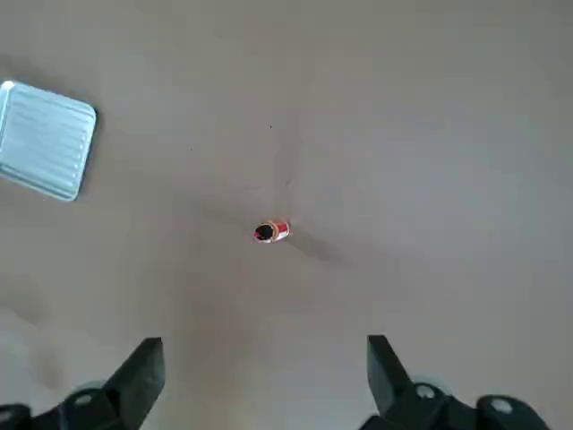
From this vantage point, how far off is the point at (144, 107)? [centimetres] 66.4 centimetres
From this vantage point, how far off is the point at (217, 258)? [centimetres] 63.2 centimetres
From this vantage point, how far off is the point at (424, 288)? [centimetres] 54.1 centimetres
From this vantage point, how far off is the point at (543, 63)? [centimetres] 49.3 centimetres
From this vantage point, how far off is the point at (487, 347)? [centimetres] 51.9 centimetres
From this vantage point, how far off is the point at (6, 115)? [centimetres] 74.5 centimetres
